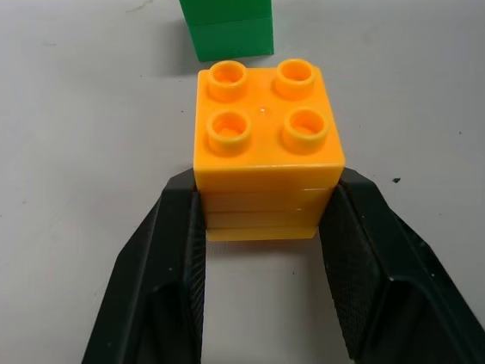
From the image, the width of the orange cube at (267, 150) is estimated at 3 centimetres.
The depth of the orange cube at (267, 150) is 8 centimetres.
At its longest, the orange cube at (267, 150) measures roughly 5 centimetres.
